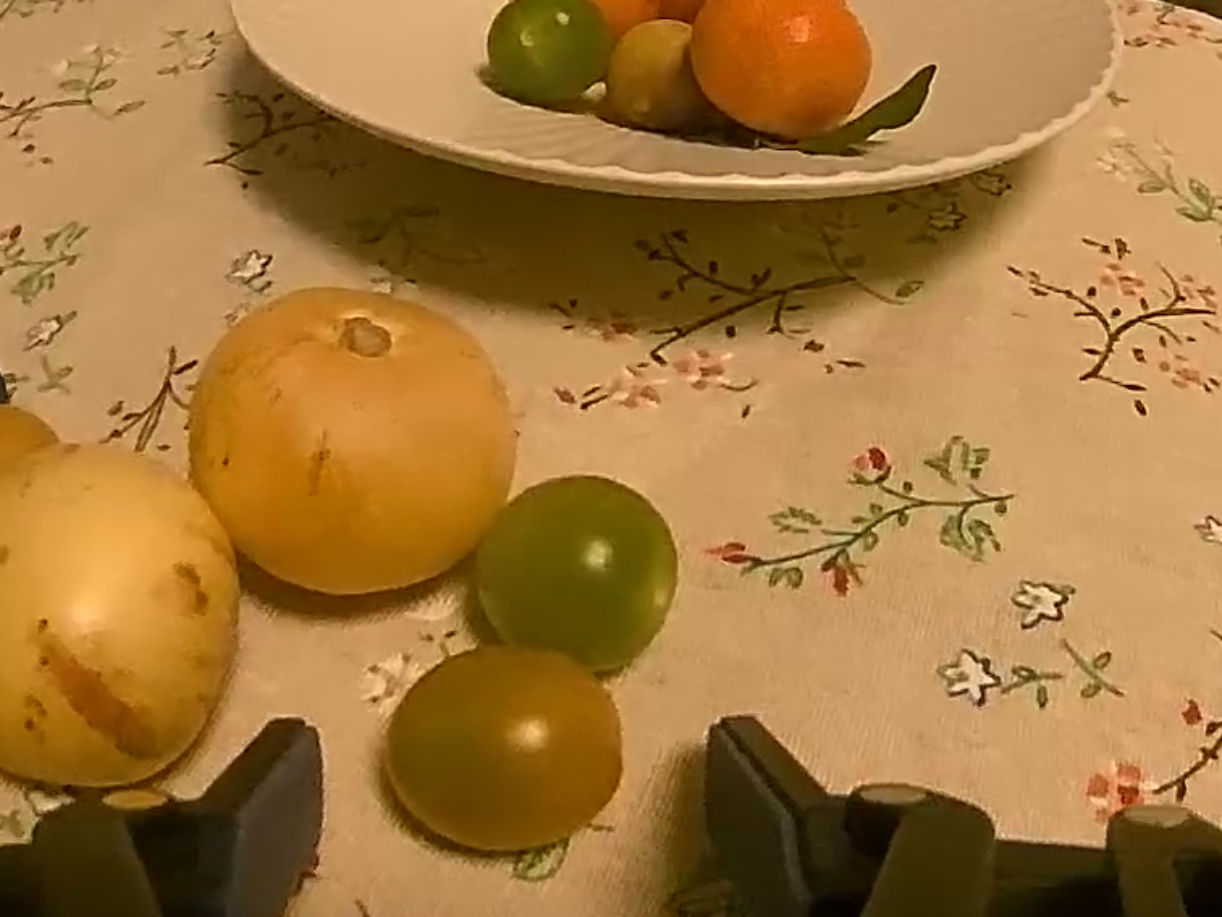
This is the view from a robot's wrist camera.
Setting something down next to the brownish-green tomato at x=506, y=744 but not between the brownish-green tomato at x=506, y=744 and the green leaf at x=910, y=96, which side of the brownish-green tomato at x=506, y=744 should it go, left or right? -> Left
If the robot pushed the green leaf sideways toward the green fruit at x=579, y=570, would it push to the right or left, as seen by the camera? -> Left
